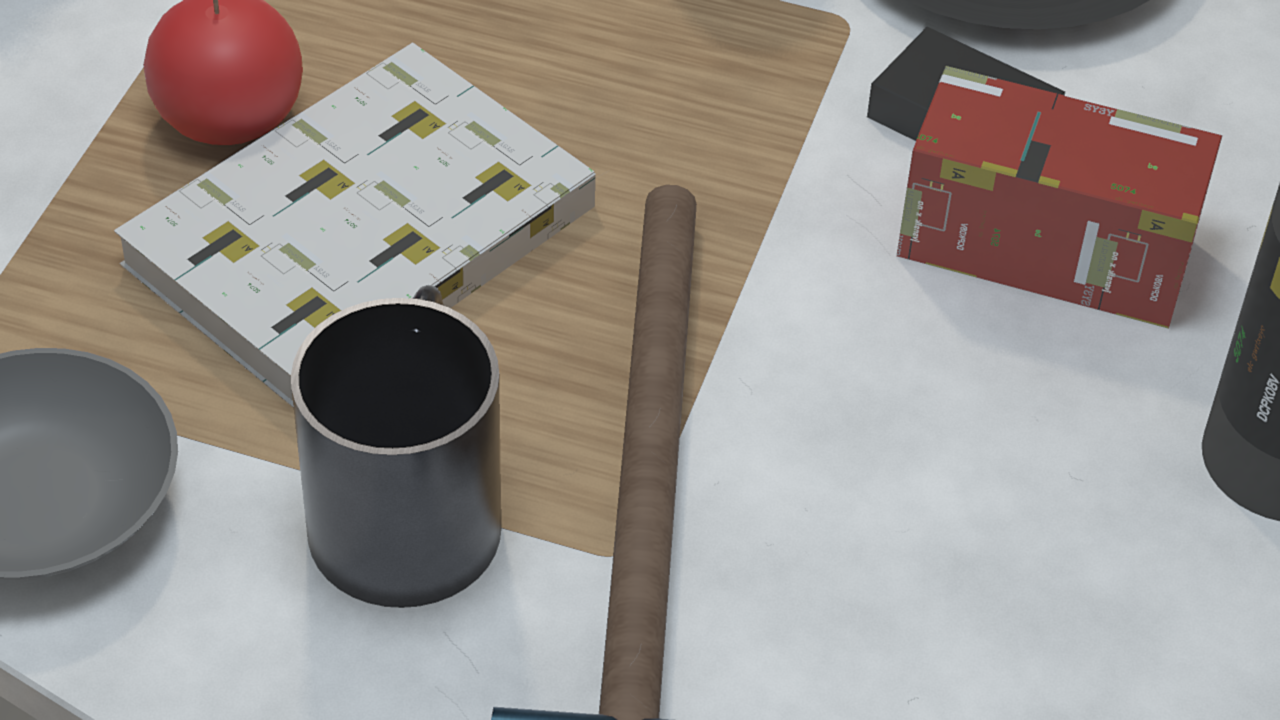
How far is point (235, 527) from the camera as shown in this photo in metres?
1.138

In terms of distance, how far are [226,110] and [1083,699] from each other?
0.494m

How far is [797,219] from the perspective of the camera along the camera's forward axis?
1.275 m

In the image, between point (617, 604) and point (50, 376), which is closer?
point (617, 604)

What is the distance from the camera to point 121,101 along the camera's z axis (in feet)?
4.314

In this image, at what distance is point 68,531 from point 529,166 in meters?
0.289

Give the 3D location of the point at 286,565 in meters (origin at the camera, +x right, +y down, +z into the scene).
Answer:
(-0.153, 0.089, 1.126)

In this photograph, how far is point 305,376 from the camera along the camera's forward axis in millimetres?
1078

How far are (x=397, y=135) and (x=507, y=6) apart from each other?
13.6cm

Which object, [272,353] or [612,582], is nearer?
[612,582]

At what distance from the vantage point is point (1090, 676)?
1100 millimetres

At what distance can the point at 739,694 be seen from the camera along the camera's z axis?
108.9cm

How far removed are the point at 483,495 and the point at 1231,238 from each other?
42.0 cm

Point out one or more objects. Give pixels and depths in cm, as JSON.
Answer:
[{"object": "mug", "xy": [399, 497], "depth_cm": 105.5}, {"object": "box", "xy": [1056, 195], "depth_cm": 119.6}]

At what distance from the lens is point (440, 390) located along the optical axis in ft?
3.693

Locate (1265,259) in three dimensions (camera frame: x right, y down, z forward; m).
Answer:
(0.261, -0.042, 1.081)

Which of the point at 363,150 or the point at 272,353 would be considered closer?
the point at 272,353

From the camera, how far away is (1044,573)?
44.71 inches
